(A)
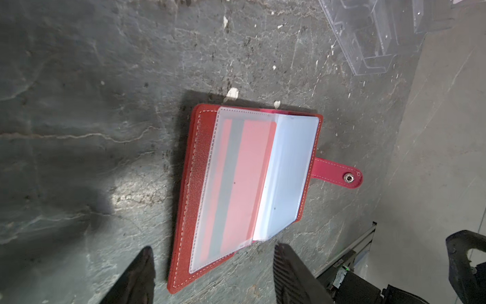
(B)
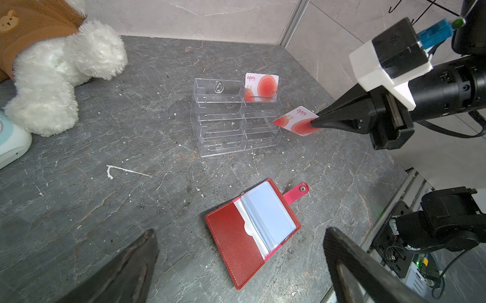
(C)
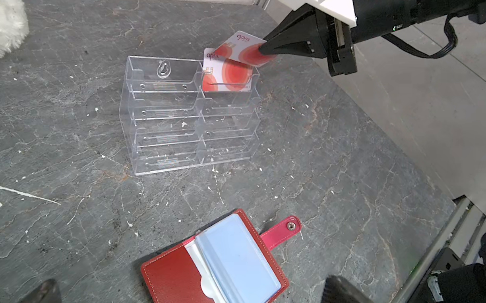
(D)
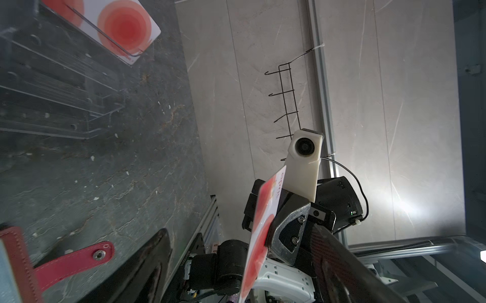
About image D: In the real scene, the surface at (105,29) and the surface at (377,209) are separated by 891 mm, point to point.
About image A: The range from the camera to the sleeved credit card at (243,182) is 156 mm.
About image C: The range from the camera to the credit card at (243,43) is 333 mm.
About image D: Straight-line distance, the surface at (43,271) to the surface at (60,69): 190 mm.
